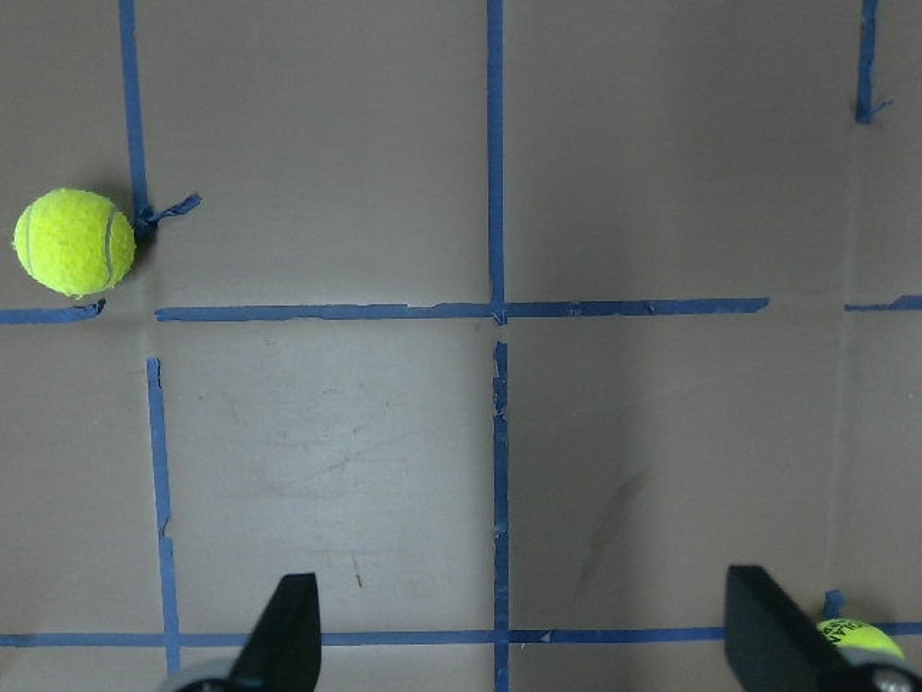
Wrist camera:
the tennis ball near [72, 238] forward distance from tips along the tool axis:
9.7 in.
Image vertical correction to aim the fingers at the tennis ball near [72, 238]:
Up.
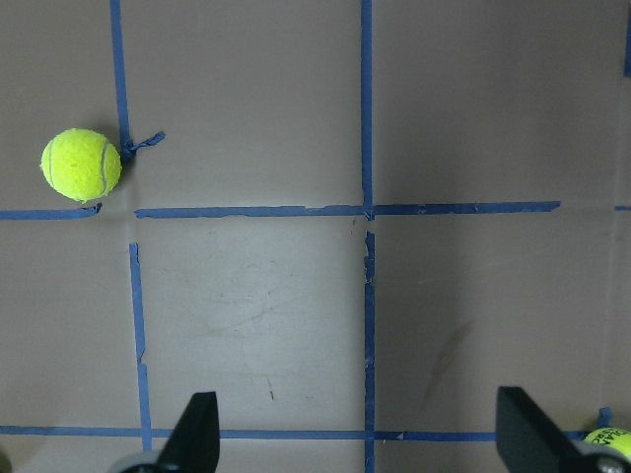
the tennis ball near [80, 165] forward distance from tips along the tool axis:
9.9 in.
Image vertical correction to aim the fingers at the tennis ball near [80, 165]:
Up.
